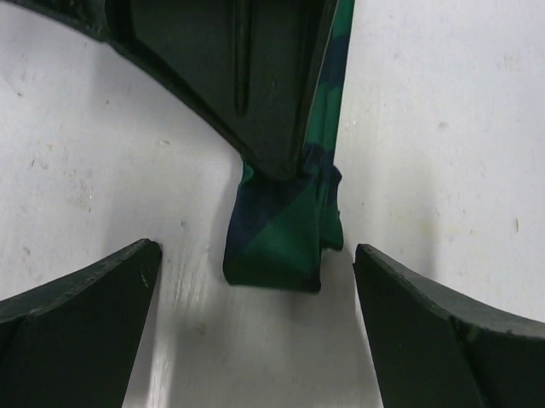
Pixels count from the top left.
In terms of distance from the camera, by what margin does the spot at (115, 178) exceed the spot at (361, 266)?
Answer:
Around 2.1cm
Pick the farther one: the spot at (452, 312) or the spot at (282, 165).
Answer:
The spot at (282, 165)
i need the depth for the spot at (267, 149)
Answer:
Around 13.3cm
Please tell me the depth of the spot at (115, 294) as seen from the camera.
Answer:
Around 10.8cm
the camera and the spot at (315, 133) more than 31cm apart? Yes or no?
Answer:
No
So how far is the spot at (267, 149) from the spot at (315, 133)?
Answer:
Around 3.8cm
